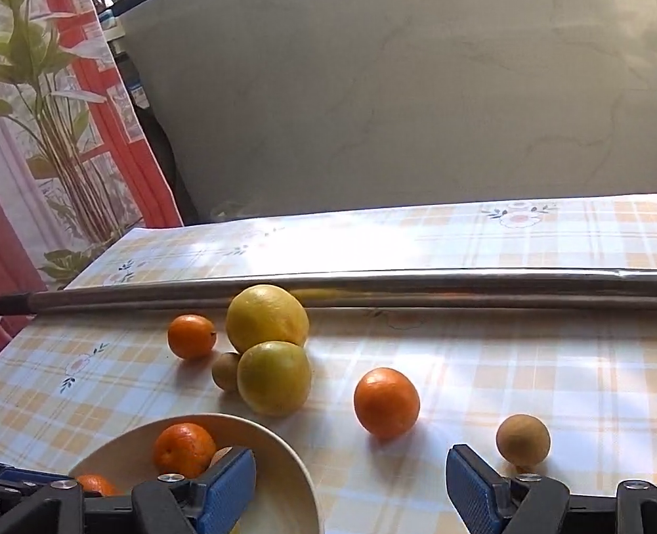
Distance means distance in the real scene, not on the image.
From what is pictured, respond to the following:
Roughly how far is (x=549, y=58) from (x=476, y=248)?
3.495 ft

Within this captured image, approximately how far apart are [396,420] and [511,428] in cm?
6.2

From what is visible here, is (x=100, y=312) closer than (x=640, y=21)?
Yes

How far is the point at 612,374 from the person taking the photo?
0.812 ft

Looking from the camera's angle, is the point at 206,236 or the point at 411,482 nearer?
the point at 411,482

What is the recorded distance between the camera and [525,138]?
1327mm

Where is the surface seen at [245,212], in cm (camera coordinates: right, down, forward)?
(-31.8, -21.2, 186.0)

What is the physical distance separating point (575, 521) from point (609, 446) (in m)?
0.17

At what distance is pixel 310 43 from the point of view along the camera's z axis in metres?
1.42

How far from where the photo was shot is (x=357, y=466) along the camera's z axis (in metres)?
0.25

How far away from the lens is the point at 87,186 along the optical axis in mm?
987

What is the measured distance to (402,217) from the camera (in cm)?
50.6

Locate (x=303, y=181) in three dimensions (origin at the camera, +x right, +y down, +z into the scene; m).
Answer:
(-0.088, -0.300, 1.702)

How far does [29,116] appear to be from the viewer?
0.86m

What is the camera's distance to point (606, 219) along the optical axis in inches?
15.56

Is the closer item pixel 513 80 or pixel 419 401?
pixel 419 401

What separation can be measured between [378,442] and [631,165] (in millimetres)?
1345
